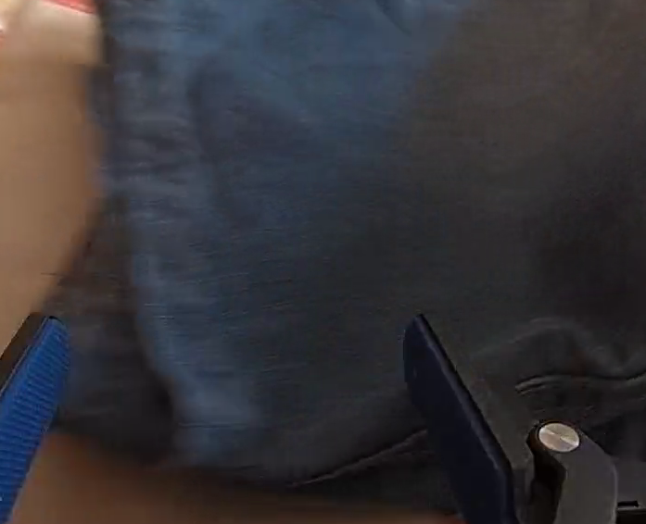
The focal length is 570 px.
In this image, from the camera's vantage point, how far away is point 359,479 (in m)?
0.148

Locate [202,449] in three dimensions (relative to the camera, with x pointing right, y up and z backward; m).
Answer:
(-0.027, -0.045, -0.128)

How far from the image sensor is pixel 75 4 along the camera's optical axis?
0.256 m

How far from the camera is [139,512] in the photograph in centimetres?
13.4

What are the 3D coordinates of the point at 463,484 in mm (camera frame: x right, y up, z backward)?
(23, -36, -86)

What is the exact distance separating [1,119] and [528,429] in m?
0.210

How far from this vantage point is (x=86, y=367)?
0.453 ft

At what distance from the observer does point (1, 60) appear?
21.6 cm

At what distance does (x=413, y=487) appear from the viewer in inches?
5.86

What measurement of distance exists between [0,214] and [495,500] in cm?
16.9

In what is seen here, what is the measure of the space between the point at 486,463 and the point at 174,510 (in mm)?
91

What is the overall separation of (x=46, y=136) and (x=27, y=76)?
0.044 m

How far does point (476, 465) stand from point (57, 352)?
3.07 inches

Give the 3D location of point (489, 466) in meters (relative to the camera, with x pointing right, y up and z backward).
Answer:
(0.025, -0.030, -0.077)

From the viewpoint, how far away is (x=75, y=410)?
0.444ft

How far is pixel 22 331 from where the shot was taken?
0.307 ft

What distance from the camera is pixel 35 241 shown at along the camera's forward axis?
0.166m

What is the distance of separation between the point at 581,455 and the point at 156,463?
0.342 ft
